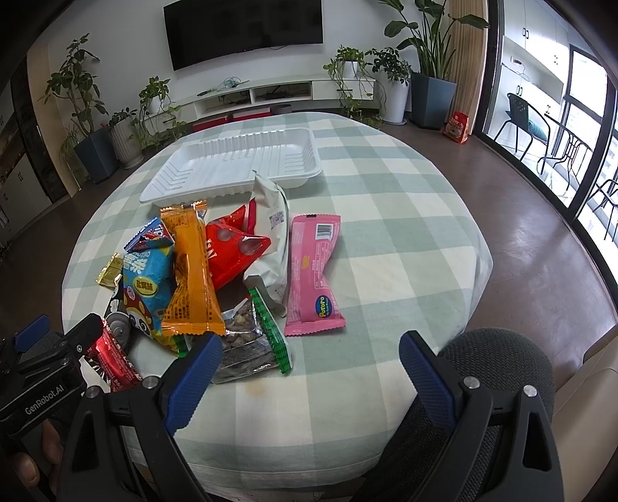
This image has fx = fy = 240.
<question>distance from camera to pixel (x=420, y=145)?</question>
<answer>Somewhere near 1.573m.</answer>
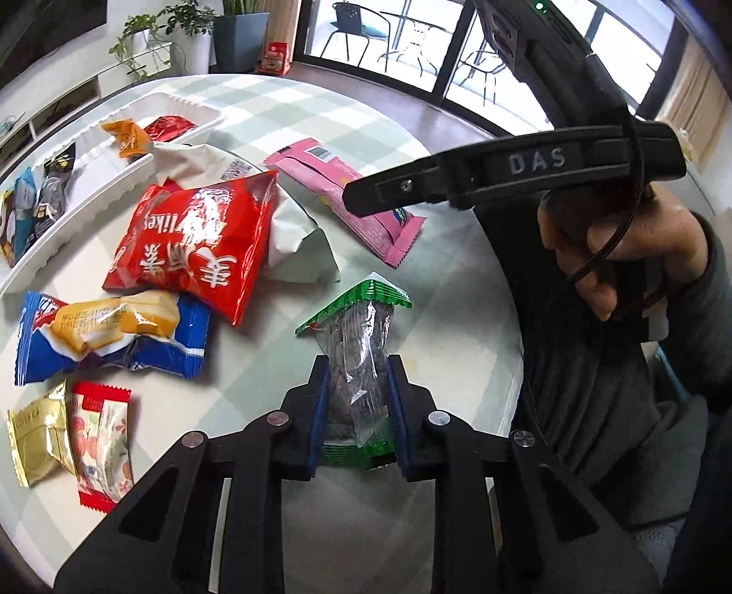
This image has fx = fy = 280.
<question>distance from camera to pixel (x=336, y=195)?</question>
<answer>Somewhere near 0.173m.</answer>
